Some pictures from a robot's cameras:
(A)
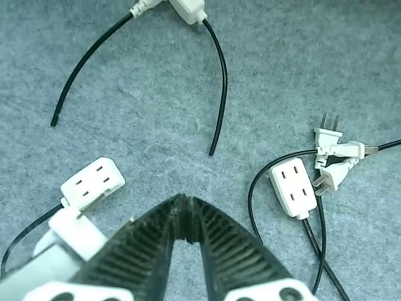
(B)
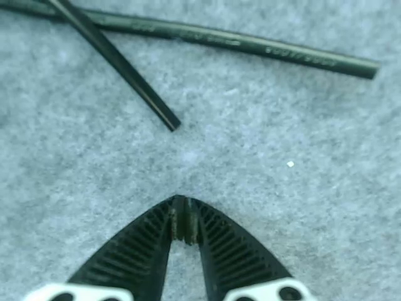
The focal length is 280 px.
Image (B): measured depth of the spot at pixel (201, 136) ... 10 centimetres
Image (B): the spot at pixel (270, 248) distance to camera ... 12 centimetres
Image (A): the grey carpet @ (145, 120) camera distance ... 27 centimetres
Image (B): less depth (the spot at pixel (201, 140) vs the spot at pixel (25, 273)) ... the spot at pixel (201, 140)
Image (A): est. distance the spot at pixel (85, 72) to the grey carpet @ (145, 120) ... 7 centimetres
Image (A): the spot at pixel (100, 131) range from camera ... 27 centimetres
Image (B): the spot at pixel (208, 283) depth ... 8 centimetres
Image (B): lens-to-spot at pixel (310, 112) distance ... 9 centimetres
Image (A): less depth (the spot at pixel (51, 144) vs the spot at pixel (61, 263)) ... the spot at pixel (61, 263)
